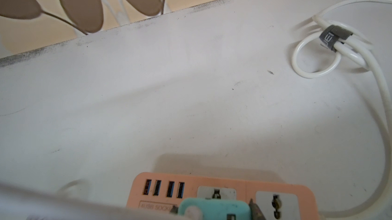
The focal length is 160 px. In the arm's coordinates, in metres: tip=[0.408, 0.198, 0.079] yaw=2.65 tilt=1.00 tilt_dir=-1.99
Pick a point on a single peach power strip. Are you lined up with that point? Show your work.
Single peach power strip: pixel (310, 219)
Where the gripper would land if it went straight down: (212, 216)
Error right in the picture: about 0.074 m
Error up in the picture: about 0.000 m
Picture right, in the arm's axes = (cos(yaw), sin(yaw)) = (cos(2.65), sin(2.65)) = (-0.882, 0.472)
Picture up, in the arm's axes = (-sin(yaw), cos(yaw)) = (-0.472, -0.882)
Move = error right * picture right + error up * picture up = 0.074 * (-0.882, 0.472) + 0.000 * (-0.472, -0.882) = (-0.065, 0.035) m
New position = tip + move = (0.408, 0.198) + (-0.065, 0.035) = (0.343, 0.233) m
Distance to move = sqrt((-0.065)^2 + 0.035^2) = 0.074 m
Lined up (within 0.02 m)? 0.074 >= 0.02, so no
